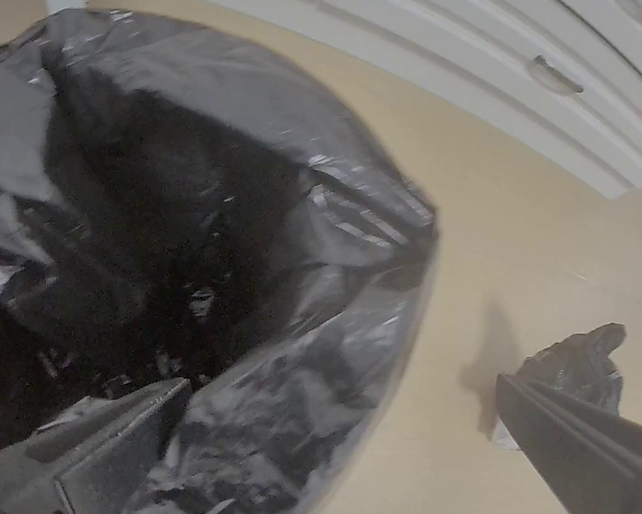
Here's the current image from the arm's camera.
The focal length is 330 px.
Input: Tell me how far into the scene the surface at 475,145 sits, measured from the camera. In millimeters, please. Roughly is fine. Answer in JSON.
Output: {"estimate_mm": 526}
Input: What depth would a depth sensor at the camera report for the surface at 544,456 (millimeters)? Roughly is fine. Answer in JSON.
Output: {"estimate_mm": 65}
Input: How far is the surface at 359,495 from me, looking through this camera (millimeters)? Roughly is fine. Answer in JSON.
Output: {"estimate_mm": 304}
